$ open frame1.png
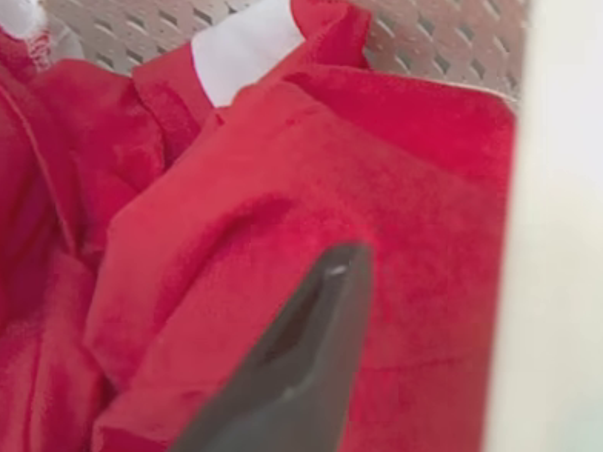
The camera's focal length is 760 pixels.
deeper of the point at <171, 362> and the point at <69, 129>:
the point at <69, 129>
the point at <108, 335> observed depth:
16.4 centimeters
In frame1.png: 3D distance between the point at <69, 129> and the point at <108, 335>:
6.4 centimeters
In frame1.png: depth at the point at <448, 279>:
14.3 centimeters
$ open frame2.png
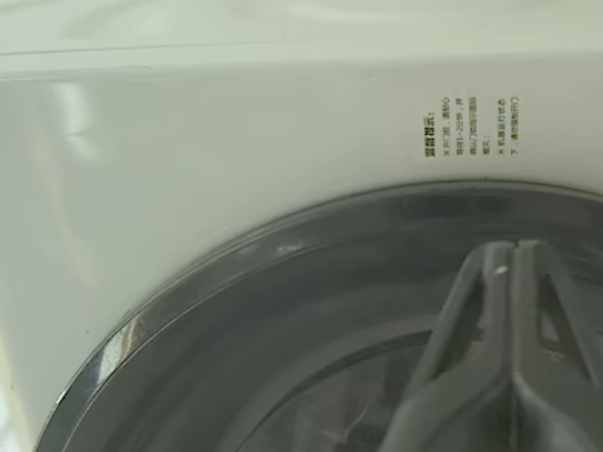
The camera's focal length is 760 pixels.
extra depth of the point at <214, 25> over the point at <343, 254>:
8.3 centimeters
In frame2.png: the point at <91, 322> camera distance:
42.6 centimeters
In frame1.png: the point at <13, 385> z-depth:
17.7 centimeters
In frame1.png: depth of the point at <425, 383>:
13.6 centimeters
